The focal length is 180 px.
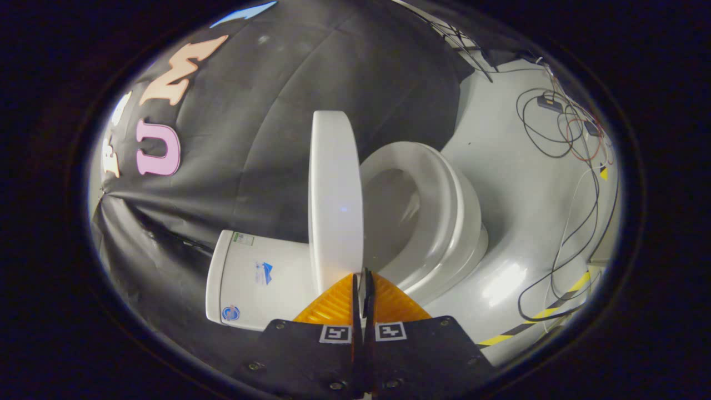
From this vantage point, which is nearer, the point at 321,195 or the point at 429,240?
the point at 321,195

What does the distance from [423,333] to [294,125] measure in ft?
2.167

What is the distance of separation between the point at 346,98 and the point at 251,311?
2.468 ft

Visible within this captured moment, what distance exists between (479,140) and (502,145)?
0.120 m

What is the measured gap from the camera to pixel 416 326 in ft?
0.216

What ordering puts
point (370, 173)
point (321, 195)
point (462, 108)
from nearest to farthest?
point (321, 195) → point (370, 173) → point (462, 108)

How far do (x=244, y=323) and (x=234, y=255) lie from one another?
0.225 meters

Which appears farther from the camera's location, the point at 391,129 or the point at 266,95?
the point at 391,129

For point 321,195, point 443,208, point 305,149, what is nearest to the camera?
point 321,195

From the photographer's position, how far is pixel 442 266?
0.222 meters

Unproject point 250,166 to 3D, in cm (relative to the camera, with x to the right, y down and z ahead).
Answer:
(-42.3, -17.8, 59.2)

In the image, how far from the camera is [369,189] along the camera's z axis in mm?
428

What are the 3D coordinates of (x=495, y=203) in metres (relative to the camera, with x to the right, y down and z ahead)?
(0.440, -0.016, 0.482)

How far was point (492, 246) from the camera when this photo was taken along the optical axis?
443 mm

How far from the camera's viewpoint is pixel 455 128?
2.325ft

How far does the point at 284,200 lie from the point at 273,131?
1.123 feet

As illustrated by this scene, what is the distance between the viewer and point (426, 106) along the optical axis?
0.579m

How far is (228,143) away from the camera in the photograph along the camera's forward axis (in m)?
0.496

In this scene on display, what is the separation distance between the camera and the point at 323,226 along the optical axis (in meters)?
0.124

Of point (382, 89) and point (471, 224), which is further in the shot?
point (382, 89)

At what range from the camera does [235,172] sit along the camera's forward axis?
585 millimetres

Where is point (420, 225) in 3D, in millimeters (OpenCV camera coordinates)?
(87, 30, 257)

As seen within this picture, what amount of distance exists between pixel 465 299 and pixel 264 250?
0.646 metres
